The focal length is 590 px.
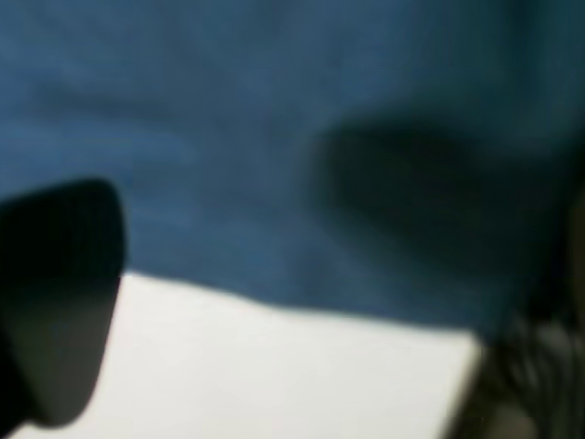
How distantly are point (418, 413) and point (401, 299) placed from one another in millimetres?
36

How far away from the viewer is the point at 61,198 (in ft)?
0.29

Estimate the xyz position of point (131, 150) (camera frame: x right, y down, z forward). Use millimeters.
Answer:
(-43, -18, 168)

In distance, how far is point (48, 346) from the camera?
0.08 m

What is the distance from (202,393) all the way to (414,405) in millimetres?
78

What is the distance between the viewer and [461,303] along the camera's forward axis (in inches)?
5.50

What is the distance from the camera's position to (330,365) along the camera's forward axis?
0.17 metres

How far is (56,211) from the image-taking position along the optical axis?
86 millimetres

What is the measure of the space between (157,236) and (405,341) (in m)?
0.08

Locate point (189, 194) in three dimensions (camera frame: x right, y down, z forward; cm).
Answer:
(-2.7, -0.6, 16.5)

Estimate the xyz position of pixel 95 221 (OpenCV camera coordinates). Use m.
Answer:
(-0.030, 0.000, 0.095)

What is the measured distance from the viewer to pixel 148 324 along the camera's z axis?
197mm

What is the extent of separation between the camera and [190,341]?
0.627ft

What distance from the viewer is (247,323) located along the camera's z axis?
0.573 ft

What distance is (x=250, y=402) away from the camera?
19.2cm
